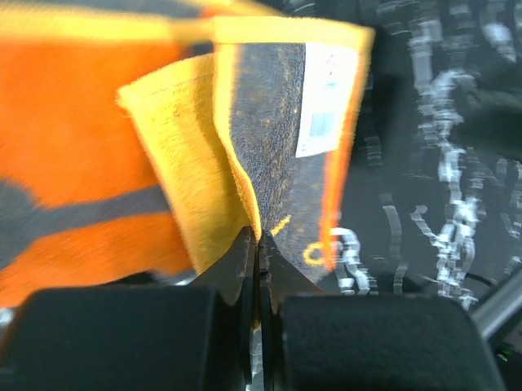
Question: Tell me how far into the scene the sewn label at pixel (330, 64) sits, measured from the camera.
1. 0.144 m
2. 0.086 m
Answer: 1

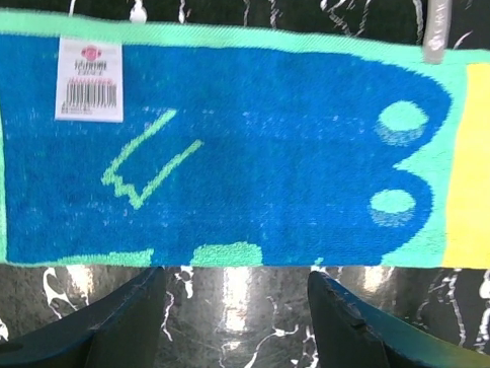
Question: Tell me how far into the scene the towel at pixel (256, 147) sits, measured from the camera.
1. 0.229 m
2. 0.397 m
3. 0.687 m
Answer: 1

